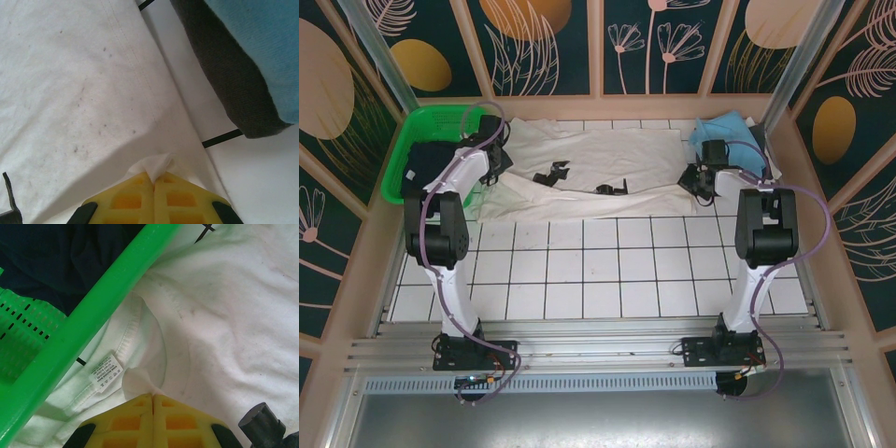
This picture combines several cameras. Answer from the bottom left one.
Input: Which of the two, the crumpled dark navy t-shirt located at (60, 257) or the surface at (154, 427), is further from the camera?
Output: crumpled dark navy t-shirt located at (60, 257)
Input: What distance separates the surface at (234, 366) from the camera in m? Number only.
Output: 0.190
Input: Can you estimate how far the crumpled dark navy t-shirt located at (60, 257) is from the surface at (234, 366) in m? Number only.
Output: 0.182
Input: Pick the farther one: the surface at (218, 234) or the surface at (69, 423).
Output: surface at (218, 234)
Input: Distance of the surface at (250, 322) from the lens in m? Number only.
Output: 0.196
